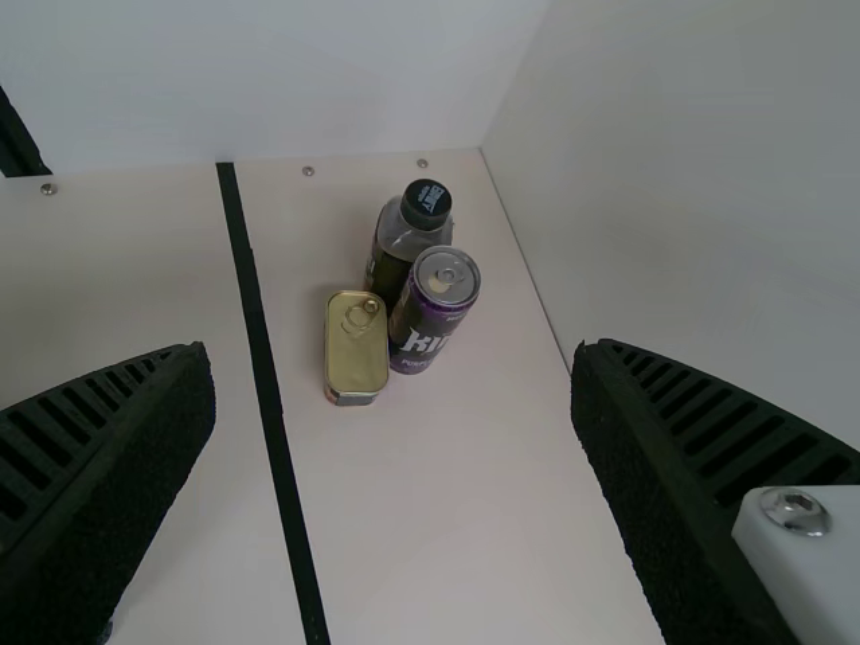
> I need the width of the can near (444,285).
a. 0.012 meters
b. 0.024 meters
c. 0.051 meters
c.
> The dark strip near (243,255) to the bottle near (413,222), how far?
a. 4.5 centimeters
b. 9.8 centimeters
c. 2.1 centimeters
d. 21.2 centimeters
d.
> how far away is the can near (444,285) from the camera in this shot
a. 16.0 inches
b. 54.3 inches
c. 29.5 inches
a.
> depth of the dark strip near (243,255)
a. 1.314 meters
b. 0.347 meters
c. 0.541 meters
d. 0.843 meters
c.
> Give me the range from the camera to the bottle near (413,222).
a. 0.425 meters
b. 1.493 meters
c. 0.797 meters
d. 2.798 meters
a.
